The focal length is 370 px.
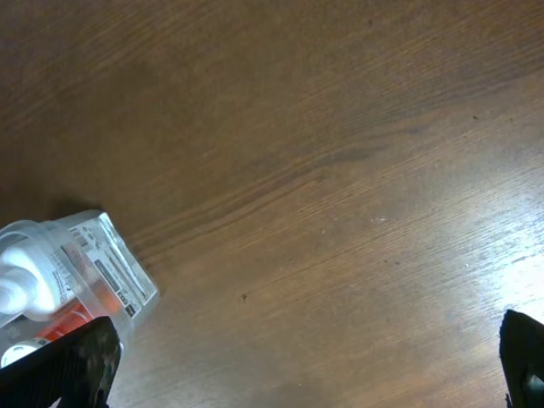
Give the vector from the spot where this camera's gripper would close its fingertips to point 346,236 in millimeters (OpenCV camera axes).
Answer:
(65, -4, 251)

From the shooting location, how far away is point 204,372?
0.399 m

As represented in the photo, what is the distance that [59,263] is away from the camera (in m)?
0.277

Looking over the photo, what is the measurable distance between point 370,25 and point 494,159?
0.160 meters

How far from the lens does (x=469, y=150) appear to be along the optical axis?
0.314 m

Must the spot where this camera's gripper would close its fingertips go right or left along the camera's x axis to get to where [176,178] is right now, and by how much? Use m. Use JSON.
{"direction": "left", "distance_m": 0.095}

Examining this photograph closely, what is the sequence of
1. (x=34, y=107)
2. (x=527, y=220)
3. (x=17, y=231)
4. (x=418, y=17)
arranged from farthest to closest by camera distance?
1. (x=34, y=107)
2. (x=527, y=220)
3. (x=418, y=17)
4. (x=17, y=231)

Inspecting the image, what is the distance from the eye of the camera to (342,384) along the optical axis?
38.2 cm

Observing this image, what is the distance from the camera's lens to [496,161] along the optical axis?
0.313 meters

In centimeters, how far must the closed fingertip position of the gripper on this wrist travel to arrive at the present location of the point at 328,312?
28.5

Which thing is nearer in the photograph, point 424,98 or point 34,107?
point 424,98

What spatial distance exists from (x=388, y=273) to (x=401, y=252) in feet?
0.082

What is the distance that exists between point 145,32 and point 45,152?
0.494ft

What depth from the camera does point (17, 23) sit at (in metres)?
0.339

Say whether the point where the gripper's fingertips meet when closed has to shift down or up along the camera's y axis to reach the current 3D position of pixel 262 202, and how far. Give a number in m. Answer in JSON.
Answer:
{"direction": "up", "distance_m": 0.036}

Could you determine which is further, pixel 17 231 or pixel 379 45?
pixel 379 45

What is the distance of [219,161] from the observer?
1.127ft

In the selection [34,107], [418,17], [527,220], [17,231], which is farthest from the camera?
[34,107]

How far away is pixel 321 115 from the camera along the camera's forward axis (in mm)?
323

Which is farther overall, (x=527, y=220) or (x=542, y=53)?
(x=527, y=220)

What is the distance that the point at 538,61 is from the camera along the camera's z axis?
0.291 metres

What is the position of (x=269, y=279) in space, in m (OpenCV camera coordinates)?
(-0.002, 0.074, 0.365)

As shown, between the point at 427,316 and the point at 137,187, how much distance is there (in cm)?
30.9

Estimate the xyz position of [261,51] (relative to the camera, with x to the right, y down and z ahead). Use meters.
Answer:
(-0.009, -0.132, 0.317)

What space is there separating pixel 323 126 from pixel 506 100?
0.518 feet

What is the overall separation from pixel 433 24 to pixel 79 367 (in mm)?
334

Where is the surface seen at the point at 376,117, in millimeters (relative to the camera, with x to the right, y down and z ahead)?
(92, -76, 318)
